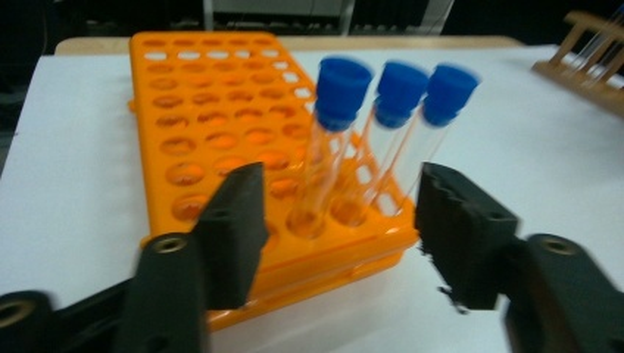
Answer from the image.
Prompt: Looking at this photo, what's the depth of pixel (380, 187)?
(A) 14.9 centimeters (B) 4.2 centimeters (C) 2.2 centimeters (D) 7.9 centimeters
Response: A

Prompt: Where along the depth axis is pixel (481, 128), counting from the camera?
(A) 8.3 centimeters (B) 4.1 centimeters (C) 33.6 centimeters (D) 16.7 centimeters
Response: C

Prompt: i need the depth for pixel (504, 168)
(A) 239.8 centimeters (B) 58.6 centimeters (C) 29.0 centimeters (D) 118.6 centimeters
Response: C

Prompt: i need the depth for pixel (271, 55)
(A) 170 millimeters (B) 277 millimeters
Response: B

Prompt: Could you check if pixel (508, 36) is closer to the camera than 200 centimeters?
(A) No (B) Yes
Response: B

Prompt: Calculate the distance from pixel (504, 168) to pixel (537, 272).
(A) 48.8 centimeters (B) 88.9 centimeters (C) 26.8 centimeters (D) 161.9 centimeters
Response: C

